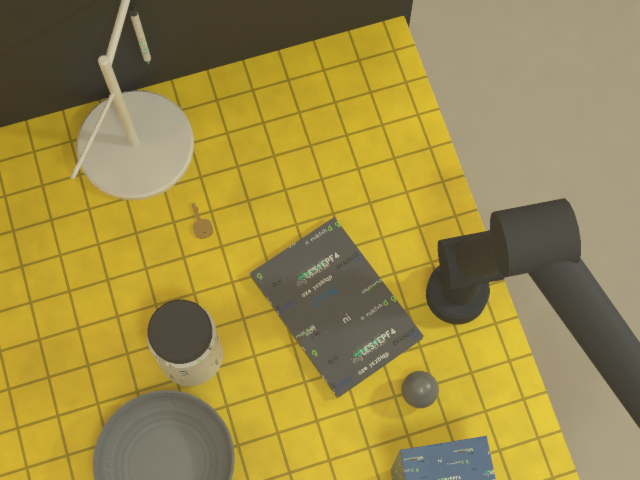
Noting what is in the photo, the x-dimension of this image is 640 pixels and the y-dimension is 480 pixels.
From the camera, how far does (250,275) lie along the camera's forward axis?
1479 millimetres

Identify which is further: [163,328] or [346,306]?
[346,306]

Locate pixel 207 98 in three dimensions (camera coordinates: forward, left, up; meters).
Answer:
(1.568, 0.153, 0.193)

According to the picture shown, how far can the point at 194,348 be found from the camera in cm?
132.2

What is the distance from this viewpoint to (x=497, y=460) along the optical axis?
1.414 meters

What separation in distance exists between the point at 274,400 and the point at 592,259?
1.189 m

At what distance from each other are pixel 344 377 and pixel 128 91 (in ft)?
1.602

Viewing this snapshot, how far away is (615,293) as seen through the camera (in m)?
2.407

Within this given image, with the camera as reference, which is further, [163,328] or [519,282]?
[519,282]

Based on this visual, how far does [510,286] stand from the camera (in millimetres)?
2412

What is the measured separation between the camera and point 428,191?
152.6 cm

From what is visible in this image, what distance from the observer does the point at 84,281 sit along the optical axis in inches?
58.47

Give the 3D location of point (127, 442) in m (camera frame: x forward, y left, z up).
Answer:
(1.411, 0.236, -0.248)

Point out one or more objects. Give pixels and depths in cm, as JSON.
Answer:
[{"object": "key", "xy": [201, 225], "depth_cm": 150.6}, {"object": "jar", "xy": [185, 342], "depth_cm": 132.4}]

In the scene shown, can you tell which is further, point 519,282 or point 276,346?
point 519,282

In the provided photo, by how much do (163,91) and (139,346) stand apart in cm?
35.6

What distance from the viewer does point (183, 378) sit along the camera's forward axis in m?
1.392

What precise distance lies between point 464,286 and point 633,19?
1.505 meters
